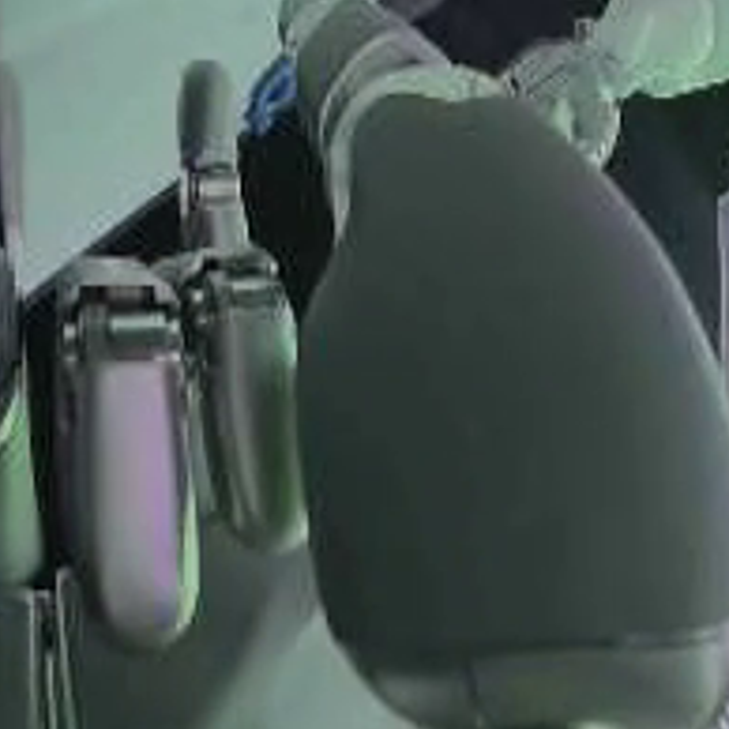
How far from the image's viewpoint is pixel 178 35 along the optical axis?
20.4 centimetres

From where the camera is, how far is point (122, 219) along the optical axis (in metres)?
0.356

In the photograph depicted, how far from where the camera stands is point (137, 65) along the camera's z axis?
0.195 meters

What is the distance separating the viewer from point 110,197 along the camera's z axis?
29.9 cm
